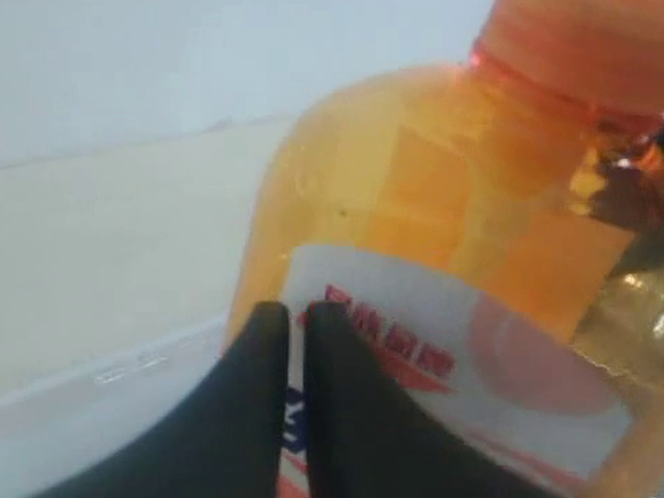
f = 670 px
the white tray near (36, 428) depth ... 30 cm.
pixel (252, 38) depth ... 49 cm.
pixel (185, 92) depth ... 48 cm.
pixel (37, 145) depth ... 42 cm.
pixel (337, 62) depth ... 57 cm.
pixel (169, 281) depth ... 39 cm.
